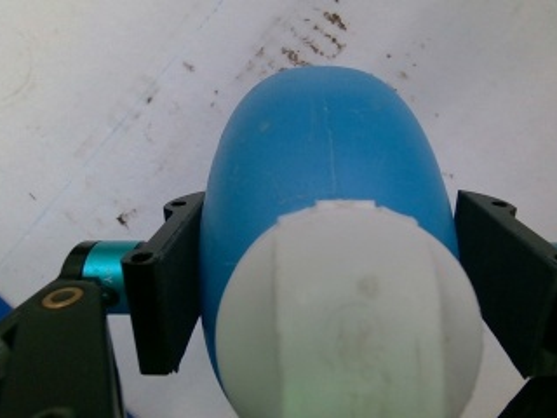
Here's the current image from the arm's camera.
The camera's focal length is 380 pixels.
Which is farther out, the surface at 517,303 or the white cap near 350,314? the surface at 517,303
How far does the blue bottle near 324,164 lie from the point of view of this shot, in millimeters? Roughly 84 millimeters.
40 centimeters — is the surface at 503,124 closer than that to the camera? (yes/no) yes
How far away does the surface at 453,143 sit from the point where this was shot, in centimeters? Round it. The depth is 23 centimeters.
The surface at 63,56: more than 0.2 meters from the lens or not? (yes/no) yes
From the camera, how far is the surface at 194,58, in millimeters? It's roughly 239 millimeters from the lens.
